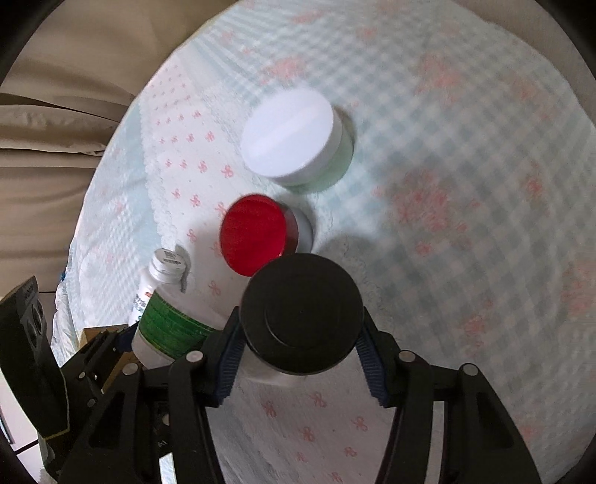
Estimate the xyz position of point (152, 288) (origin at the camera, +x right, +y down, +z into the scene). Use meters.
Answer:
(-0.151, 0.039, 0.196)

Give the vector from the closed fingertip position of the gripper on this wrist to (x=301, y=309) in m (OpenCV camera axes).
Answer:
(0.000, -0.012, -0.039)

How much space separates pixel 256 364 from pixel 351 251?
0.105 meters

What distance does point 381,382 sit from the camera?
6.6 cm

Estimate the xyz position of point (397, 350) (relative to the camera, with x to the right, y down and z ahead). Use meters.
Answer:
(0.038, 0.039, 0.078)

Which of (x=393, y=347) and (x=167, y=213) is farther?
(x=167, y=213)

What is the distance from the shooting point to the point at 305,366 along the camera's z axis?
8.2 centimetres

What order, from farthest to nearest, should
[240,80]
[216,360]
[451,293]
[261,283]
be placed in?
[240,80] → [451,293] → [261,283] → [216,360]

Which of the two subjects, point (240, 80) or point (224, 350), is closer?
point (224, 350)

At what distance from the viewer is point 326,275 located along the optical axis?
0.095m

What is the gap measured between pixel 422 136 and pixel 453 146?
24 mm

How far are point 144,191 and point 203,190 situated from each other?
154 millimetres

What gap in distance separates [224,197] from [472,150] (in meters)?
0.214

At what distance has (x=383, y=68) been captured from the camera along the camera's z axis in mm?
140

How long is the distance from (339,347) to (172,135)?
0.335 metres

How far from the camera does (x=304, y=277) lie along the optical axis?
0.311ft

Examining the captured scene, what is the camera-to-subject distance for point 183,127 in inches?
9.78

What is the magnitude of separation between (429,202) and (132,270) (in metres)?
0.391

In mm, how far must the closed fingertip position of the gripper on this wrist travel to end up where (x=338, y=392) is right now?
73

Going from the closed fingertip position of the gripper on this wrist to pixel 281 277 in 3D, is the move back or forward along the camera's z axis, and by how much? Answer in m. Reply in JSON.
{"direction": "back", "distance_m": 0.034}

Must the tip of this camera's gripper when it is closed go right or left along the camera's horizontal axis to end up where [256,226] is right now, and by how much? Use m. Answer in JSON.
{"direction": "left", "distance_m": 0.029}

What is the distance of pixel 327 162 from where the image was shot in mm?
136

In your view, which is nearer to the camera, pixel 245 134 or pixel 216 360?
pixel 216 360

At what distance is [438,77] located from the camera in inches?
4.72

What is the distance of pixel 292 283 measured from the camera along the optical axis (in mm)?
94

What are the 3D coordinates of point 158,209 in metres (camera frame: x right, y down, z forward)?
(-0.188, -0.055, 0.258)

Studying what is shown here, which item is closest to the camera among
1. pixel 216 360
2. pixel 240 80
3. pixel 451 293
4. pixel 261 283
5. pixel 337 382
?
pixel 216 360
